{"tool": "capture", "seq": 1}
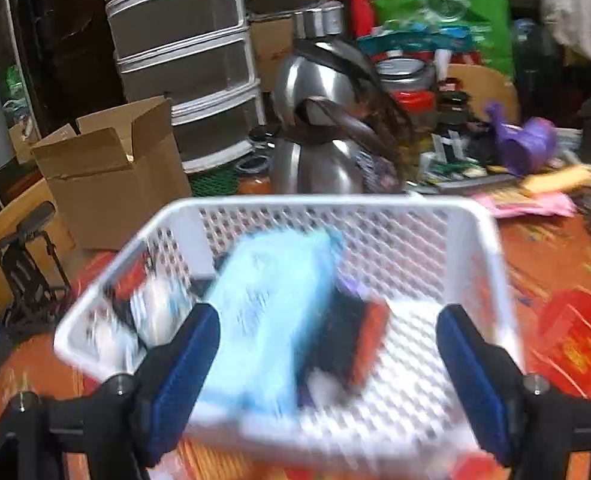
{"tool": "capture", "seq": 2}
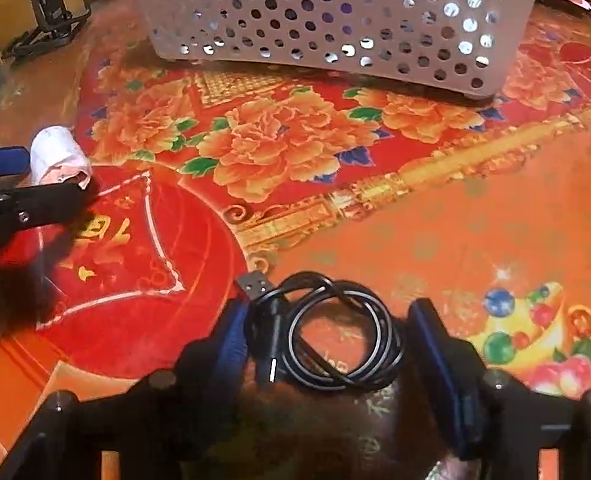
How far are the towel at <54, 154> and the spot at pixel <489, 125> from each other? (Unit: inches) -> They're about 10.1 inches apart.
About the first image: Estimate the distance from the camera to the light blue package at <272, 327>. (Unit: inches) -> About 8.6 inches.
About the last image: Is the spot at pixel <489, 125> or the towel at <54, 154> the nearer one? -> the towel at <54, 154>
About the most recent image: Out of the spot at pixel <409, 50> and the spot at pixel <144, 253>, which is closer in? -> Looks like the spot at pixel <144, 253>.
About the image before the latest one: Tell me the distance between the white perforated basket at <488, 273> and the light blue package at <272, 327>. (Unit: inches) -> Looks like 5.7 inches.
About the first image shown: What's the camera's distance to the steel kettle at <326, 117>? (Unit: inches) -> It's about 14.4 inches away.
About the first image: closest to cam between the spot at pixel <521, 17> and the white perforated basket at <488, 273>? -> The white perforated basket at <488, 273>.
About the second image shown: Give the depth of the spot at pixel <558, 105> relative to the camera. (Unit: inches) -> It's about 8.1 inches away.
